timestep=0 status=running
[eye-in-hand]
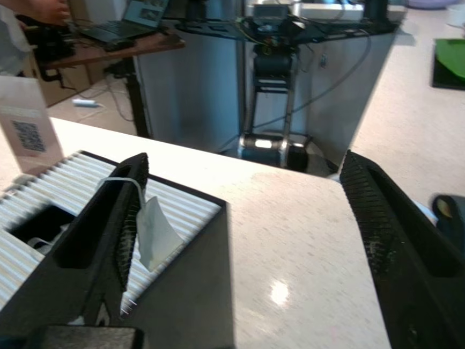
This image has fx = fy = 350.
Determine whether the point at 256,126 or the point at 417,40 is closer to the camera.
The point at 417,40.

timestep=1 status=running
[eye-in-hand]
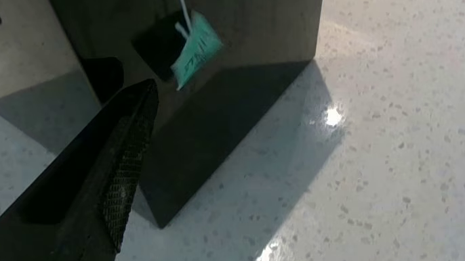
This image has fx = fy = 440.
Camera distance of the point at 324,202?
0.6 feet.

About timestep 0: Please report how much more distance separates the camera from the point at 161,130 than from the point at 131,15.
1.6 feet.

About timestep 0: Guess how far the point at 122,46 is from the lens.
4.0 feet.

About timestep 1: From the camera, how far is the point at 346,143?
0.7 feet.

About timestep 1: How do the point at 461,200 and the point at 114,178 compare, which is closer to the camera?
The point at 114,178.

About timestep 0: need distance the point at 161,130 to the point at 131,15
2.1 feet.

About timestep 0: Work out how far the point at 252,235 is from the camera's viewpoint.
1.3 feet.

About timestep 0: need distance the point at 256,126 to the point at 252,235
3.8 feet.

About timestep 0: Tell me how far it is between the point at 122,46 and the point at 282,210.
3.5 feet.

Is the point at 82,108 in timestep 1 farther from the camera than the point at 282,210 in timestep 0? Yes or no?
No.

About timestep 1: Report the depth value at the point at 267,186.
0.7 feet.

